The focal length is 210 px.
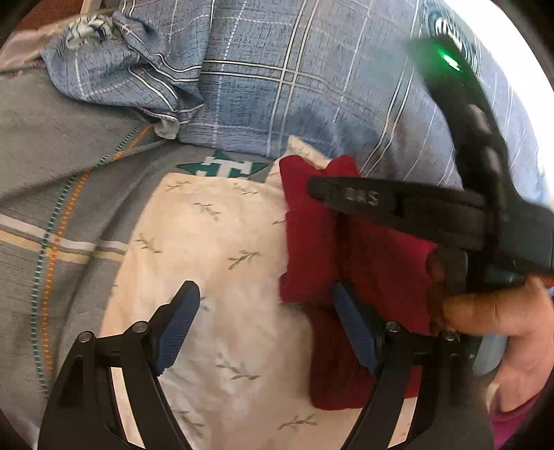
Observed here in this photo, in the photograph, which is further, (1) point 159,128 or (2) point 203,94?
(2) point 203,94

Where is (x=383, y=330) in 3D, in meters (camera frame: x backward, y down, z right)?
(-0.067, 0.041, 0.046)

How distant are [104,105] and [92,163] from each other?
0.066m

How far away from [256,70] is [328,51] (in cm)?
9.1

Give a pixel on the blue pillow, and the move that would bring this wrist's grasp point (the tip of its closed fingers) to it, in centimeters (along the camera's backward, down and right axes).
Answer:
[277,87], offset (-7.5, -19.4, 1.2)

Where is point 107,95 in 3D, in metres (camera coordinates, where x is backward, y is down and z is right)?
(-0.123, -0.119, -0.145)

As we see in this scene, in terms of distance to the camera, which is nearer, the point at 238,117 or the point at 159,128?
the point at 159,128

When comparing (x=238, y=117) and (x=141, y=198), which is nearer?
(x=141, y=198)

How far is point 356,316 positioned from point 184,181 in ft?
0.592

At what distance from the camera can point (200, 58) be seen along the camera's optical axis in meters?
0.166

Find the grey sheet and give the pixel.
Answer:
(48, 166)

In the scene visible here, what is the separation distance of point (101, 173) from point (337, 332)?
0.207 m

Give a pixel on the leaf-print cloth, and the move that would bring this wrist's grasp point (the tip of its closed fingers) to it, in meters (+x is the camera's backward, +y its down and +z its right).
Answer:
(215, 249), offset (-0.015, -0.018, -0.036)

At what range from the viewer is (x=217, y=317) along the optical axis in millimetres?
117

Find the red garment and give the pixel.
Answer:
(377,263)

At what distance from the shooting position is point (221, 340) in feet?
0.355

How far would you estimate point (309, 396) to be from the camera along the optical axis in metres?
0.095

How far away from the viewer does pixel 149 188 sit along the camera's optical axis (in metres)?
0.174

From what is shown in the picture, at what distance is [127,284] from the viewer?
11.6cm

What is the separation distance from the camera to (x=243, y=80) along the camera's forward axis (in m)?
0.202

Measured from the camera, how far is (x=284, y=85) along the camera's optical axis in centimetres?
20.4
